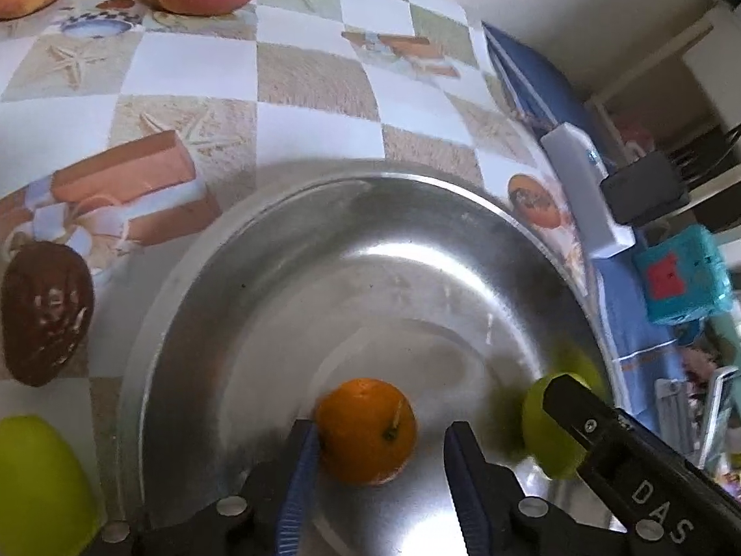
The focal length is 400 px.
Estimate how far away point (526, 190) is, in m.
0.241
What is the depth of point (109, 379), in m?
0.114
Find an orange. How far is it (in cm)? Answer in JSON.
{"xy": [368, 426], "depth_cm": 12.7}
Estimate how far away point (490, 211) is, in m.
0.183
